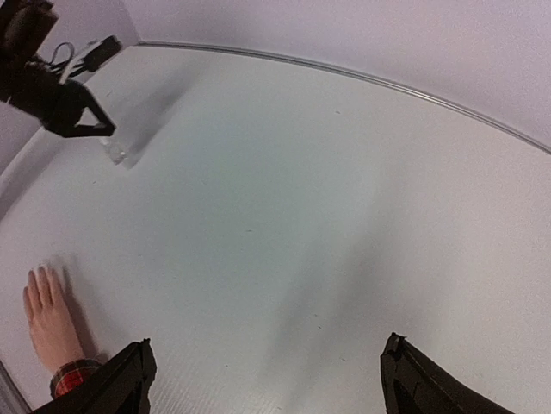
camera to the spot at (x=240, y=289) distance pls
It's 30.7 centimetres away.
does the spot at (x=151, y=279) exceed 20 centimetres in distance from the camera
yep
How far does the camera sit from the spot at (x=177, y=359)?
The camera is 27.4 centimetres from the spot at (x=177, y=359).
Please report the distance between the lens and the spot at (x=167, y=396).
It's 25.3 centimetres away.
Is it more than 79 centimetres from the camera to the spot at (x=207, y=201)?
nope
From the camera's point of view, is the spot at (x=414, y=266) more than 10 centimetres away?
yep
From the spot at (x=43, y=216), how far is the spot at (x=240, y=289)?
approx 37.3 centimetres
